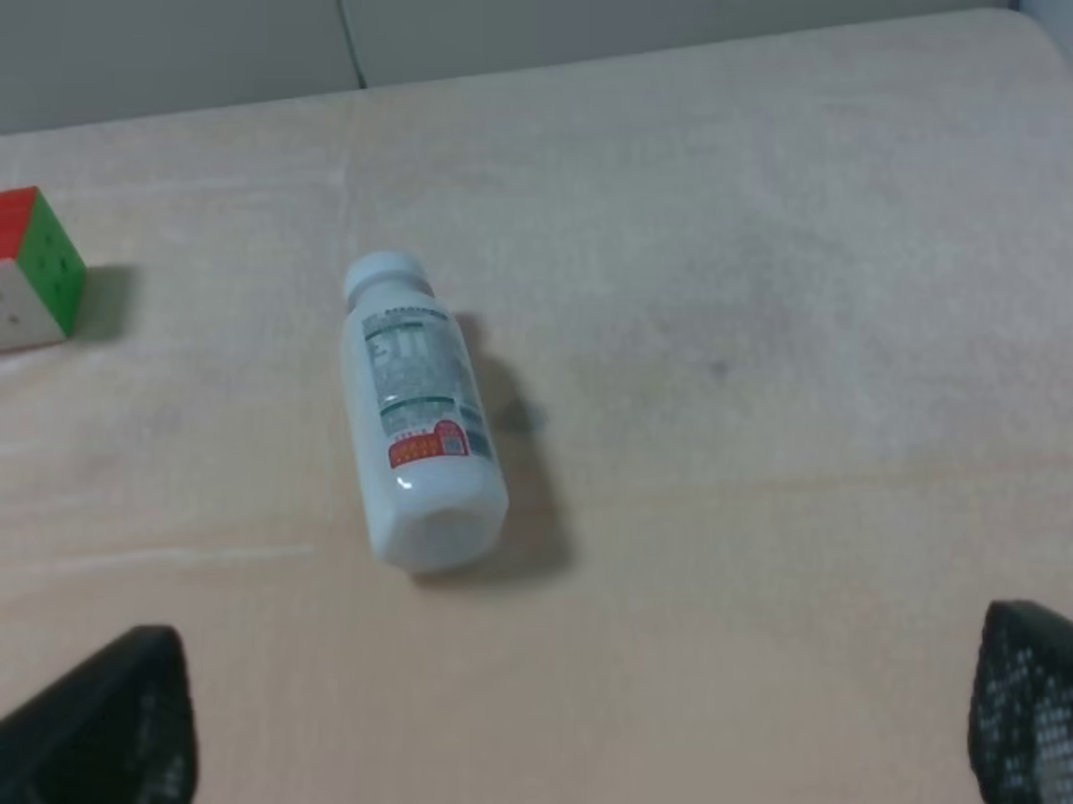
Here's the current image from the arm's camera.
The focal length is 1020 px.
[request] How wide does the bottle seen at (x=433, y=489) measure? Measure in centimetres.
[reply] around 5.3 centimetres
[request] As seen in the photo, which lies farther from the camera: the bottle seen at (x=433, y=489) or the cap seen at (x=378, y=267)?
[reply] the cap
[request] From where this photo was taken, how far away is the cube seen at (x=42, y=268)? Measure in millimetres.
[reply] around 518 millimetres
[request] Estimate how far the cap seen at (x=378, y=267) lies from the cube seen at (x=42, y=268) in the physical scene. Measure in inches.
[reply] around 6.8 inches
